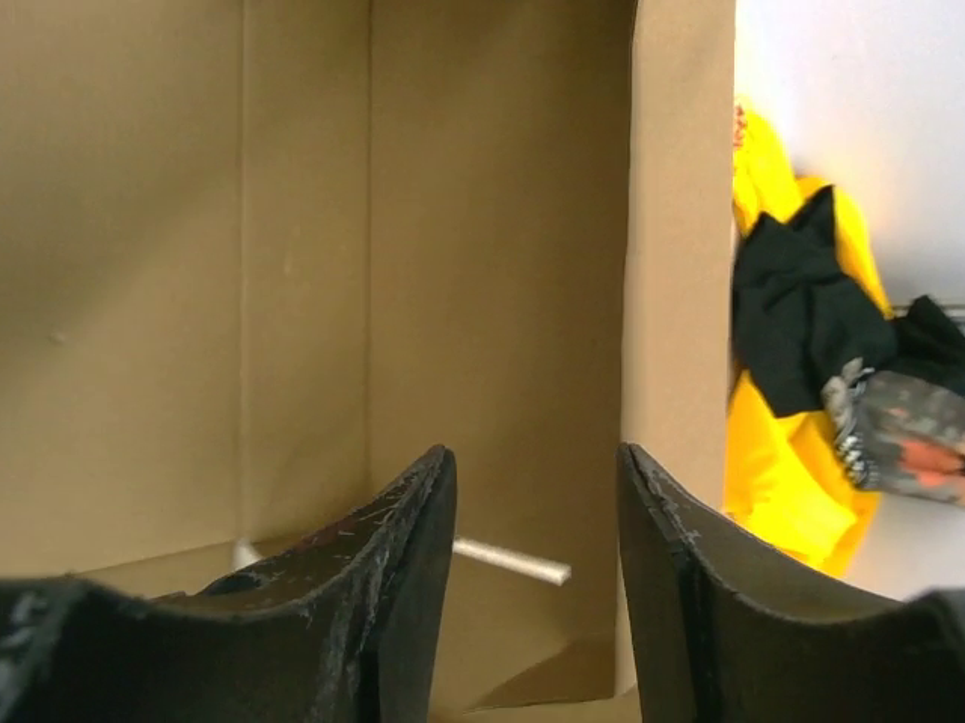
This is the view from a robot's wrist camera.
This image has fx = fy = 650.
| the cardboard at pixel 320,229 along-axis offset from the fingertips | 6 in |
